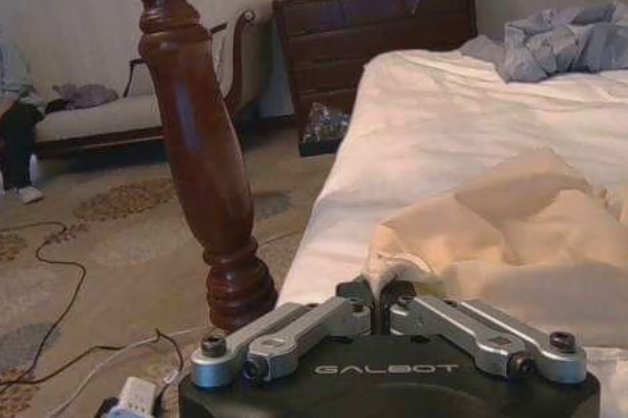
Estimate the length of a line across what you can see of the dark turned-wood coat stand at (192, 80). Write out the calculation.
Real span ≈ 7.6 cm
Endpoints: (155, 90), (214, 75)
Span in pixels = sqrt((214 - 155)^2 + (90 - 75)^2) = 61 px
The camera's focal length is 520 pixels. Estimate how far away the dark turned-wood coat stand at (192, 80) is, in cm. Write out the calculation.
Depth = focal length * real span / span in pixels = 520 * 7.6 / 61 = 64.8 cm
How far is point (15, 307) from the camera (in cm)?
181.6
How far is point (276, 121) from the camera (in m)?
3.825
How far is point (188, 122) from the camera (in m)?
0.659
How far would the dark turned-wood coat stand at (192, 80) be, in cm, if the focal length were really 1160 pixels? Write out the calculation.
Depth = focal length * real span / span in pixels = 1160 * 7.6 / 61 = 144.5 cm
